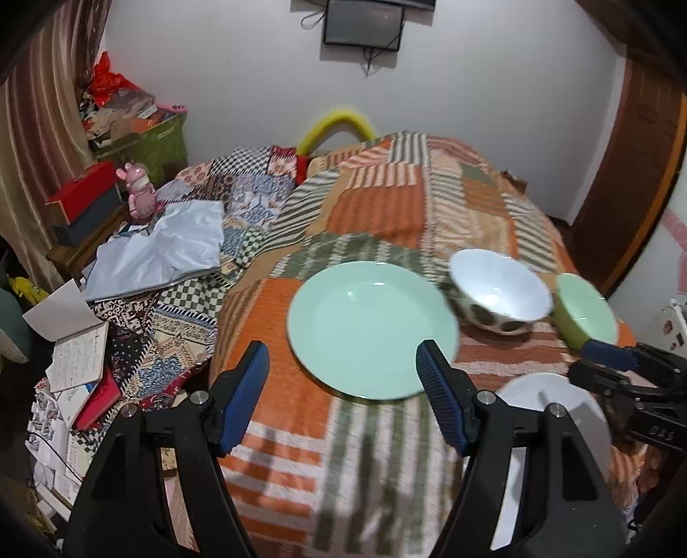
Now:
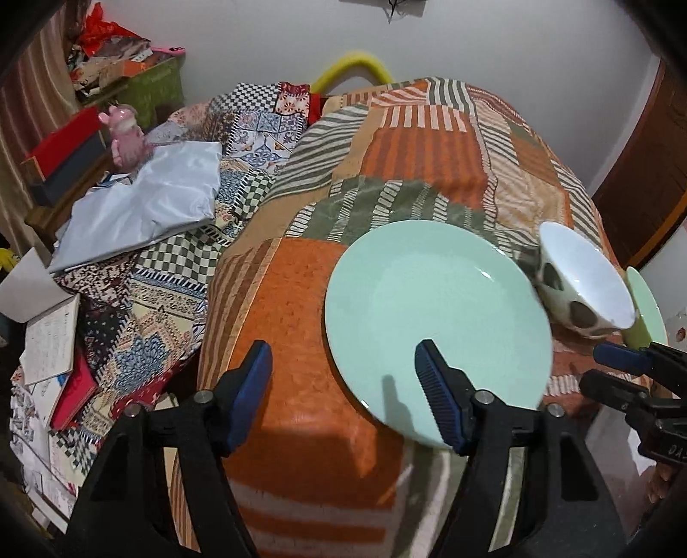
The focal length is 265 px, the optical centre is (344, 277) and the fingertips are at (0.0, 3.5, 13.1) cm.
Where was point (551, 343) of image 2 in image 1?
[458, 339]
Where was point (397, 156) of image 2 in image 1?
[354, 213]
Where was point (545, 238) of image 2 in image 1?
[454, 263]
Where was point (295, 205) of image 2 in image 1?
[278, 256]
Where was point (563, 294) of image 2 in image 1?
[464, 301]
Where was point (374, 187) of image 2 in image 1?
[331, 241]
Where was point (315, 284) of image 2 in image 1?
[285, 306]
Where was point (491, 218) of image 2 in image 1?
[427, 254]
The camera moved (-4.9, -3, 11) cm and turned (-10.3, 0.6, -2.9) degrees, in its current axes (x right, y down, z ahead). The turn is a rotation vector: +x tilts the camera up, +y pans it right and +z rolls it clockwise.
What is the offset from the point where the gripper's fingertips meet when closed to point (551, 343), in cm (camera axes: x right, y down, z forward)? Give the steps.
Match in image 1: (458, 339)
Lens distortion: too large to triangulate
Depth ≈ 15.9 cm
Right of the camera ≈ 16.7 cm
Down from the camera ≈ 5.3 cm
From the fingertips = (right, down, depth) - fingertips = (16.7, 5.3, 15.9) - (0.0, 3.5, 13.1) = (16.7, 1.8, 2.8) cm
Is that point where the fingertips would close? no
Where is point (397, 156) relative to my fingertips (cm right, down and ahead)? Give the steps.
Match in image 1: (354, 213)
Lens distortion: too large to triangulate
Depth ≈ 30.9 cm
Right of the camera ≈ 6.8 cm
Down from the camera ≈ -15.6 cm
From the fingertips = (right, down, depth) - fingertips = (6.8, -15.6, 30.9) - (0.0, 3.5, 13.1) = (6.8, -19.1, 17.8) cm
Is that point where the fingertips would close? no
